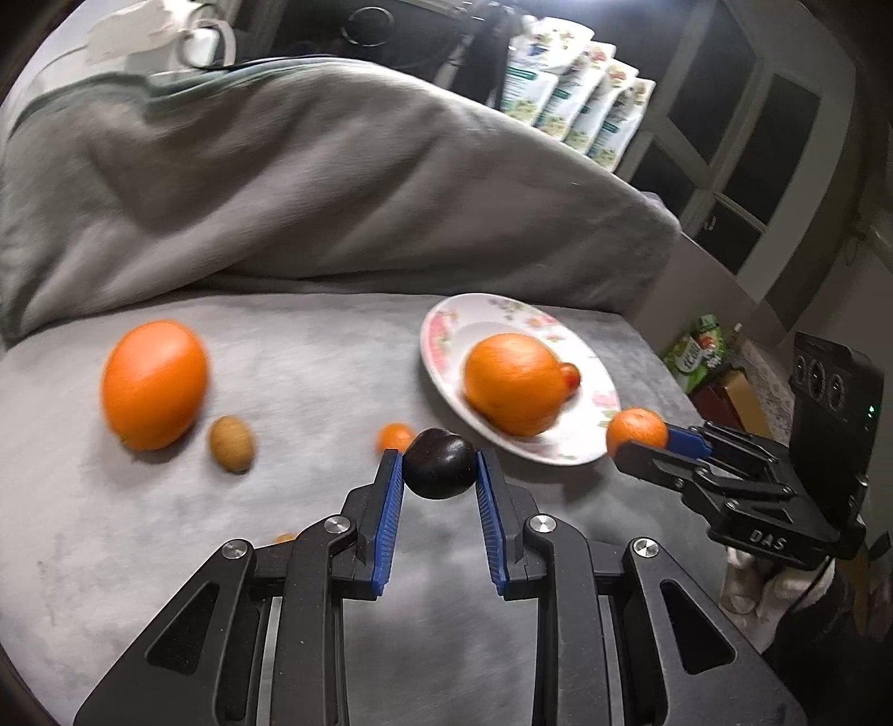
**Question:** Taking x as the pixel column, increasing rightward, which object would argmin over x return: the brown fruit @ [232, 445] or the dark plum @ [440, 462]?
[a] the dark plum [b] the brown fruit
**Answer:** [b]

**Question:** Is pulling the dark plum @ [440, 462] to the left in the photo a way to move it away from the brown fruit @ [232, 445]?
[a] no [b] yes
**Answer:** [a]

